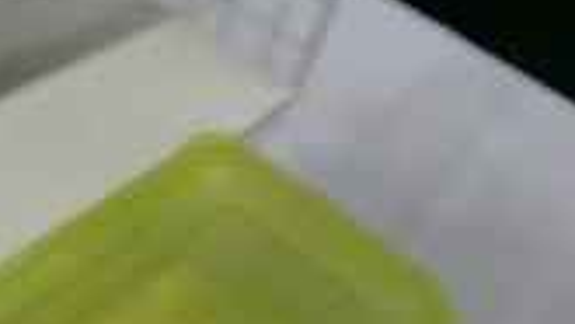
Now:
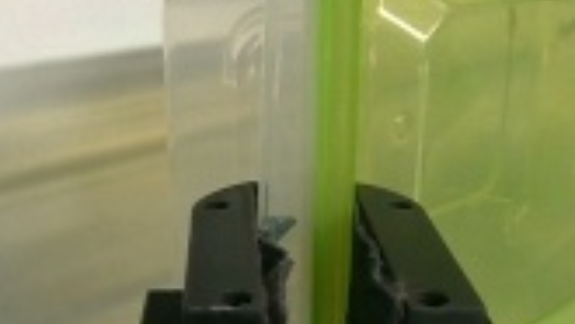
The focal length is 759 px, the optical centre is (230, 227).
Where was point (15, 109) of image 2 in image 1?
out of view
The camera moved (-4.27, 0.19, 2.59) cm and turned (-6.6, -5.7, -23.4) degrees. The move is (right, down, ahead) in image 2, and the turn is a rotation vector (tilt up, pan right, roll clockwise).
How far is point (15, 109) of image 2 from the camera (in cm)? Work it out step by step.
In image 1: out of view, so can't triangulate
Estimated depth ≈ 19.4 cm
